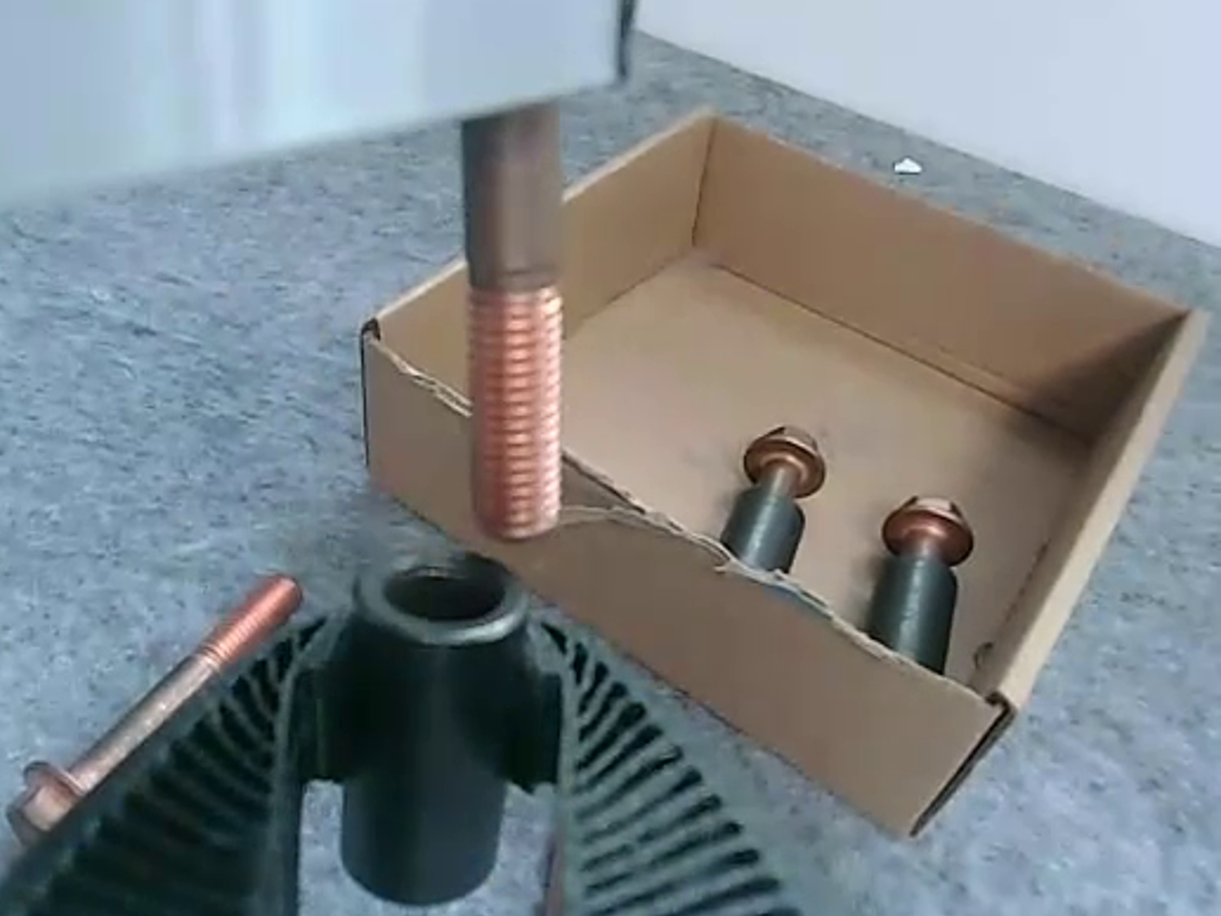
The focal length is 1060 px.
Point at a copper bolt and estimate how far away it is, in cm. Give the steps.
Pixel: (53, 789)
Opposite edges: (10, 822), (288, 576)
Size in the image = √((288 − 10)² + (822 − 576)²) = 371 px
Physical size ≈ 7.5 cm
Depth = focal length × physical size ÷ size in the image = 1060 × 7.5 ÷ 371 = 21.4 cm
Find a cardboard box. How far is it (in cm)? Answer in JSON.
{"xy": [752, 286], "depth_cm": 35.3}
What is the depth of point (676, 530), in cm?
20.9
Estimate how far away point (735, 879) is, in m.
0.08
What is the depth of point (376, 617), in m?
0.10
